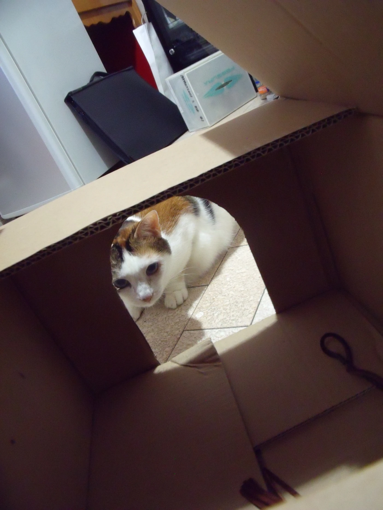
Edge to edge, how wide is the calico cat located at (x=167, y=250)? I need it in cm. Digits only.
17

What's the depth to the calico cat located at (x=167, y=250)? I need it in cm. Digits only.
99

